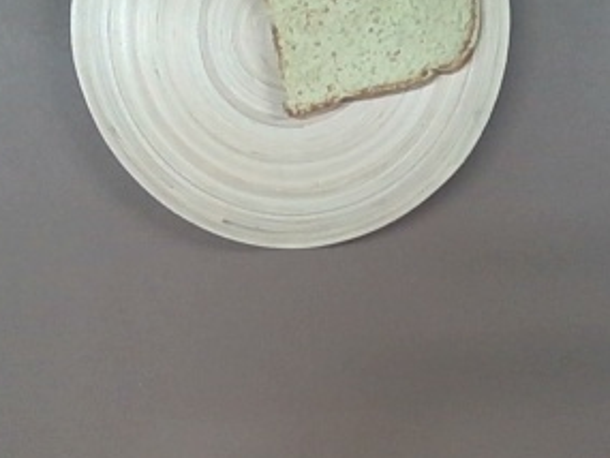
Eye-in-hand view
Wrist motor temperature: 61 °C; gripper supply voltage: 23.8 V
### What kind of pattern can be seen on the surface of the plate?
The plate has a pattern of concentric rings.

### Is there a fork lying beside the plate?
No, no fork there.

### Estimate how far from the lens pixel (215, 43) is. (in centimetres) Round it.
62 cm

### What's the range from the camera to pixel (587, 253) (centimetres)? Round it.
65 cm

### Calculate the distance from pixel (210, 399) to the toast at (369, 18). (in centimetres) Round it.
31 cm

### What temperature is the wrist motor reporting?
The wrist motor is reporting 61 °C.

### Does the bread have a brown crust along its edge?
Yes, the bread has a brown crust along its edge.

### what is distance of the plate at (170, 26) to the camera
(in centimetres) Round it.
61 cm

